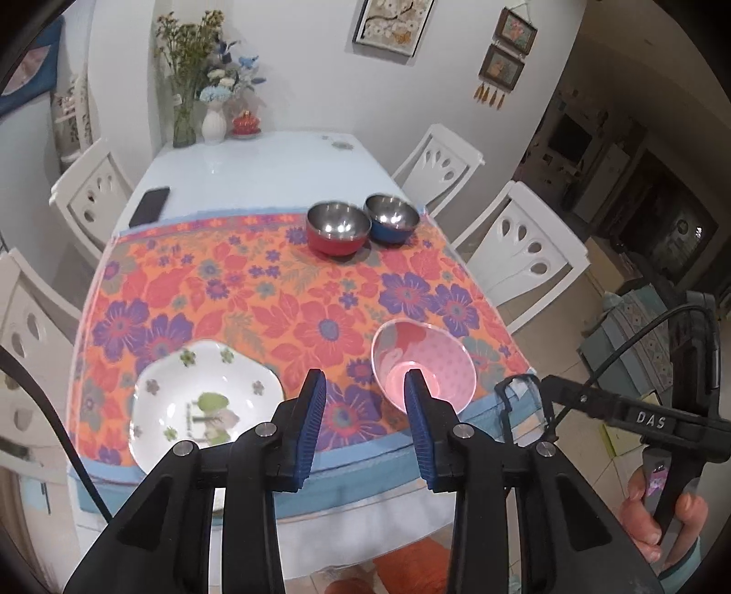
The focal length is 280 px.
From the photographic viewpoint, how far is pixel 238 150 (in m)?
0.77

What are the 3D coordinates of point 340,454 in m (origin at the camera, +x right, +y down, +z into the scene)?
(-0.026, 0.179, 0.303)

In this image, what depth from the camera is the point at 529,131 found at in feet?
4.05

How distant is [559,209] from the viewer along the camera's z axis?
370.8 cm

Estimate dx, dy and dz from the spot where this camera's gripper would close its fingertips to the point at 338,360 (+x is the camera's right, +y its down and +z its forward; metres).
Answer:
(-0.033, 0.042, 0.256)

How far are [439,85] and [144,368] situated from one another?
141.1cm

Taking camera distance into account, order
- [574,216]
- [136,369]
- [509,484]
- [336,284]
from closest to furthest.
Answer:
[509,484] → [136,369] → [336,284] → [574,216]

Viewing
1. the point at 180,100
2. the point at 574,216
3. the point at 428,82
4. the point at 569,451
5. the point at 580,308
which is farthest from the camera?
the point at 574,216

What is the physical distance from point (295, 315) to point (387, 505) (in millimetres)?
298

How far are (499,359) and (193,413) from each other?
47.4 centimetres

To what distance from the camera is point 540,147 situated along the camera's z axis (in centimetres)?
283.6

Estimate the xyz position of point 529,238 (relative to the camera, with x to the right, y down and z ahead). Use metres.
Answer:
(0.479, -0.190, 0.689)

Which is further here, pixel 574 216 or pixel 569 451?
pixel 574 216

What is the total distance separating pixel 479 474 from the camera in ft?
0.20

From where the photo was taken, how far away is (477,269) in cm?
82.9

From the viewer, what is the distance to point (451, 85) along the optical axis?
950 millimetres

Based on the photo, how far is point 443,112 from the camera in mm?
1065

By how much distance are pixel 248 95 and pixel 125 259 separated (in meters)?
0.80

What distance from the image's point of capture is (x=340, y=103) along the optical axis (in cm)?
92.4

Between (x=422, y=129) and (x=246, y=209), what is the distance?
999 mm

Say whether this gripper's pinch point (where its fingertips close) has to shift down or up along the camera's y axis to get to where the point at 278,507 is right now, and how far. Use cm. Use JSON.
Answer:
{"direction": "down", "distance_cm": 19.4}

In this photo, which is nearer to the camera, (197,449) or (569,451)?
(197,449)

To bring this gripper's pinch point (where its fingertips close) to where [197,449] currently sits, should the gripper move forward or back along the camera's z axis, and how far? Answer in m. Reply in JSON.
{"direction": "back", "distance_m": 0.065}

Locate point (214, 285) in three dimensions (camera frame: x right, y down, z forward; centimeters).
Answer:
(-24.1, -3.1, 41.1)

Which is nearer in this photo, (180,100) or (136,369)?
(136,369)

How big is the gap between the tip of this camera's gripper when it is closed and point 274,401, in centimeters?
19.4

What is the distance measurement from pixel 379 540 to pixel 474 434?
299 mm
